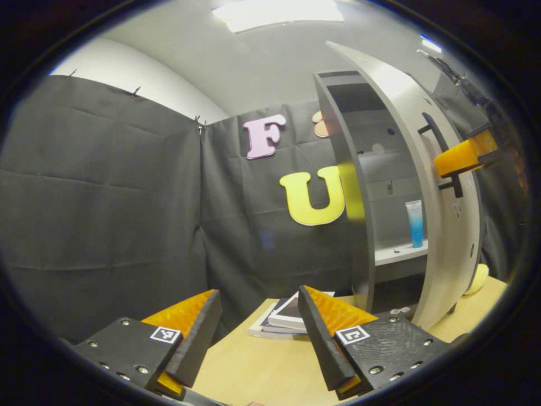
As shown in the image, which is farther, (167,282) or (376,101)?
(167,282)

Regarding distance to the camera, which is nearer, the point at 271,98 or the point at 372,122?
the point at 372,122

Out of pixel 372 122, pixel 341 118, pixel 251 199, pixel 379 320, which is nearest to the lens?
pixel 379 320

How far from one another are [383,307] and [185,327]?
2.306ft

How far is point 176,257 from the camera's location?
0.83 metres

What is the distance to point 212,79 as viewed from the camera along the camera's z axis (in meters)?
1.82

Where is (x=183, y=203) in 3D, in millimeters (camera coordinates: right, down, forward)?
(-507, 5, 972)

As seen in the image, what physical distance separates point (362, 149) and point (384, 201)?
0.28 m

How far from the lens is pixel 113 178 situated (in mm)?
591

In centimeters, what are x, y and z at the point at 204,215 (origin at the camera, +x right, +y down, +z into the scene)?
(-41.6, 9.1, 107.8)

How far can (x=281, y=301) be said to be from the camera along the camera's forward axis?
723 millimetres

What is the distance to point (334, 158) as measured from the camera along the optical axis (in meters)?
0.96

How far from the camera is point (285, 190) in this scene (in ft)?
3.29

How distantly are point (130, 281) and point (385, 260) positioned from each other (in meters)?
0.96

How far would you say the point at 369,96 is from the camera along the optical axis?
1.791 feet

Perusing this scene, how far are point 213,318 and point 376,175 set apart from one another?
0.78 meters

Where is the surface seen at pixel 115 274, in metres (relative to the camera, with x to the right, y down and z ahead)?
(-0.655, 0.349, 0.493)

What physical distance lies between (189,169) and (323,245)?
0.97 meters

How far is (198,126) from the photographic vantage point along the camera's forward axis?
4.167 feet

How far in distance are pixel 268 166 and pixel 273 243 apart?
1.681ft

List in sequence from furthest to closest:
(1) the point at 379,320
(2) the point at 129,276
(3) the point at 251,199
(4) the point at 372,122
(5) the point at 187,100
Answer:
(5) the point at 187,100
(3) the point at 251,199
(4) the point at 372,122
(2) the point at 129,276
(1) the point at 379,320

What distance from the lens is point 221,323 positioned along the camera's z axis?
3.107ft

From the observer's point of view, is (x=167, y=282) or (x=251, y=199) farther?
(x=251, y=199)
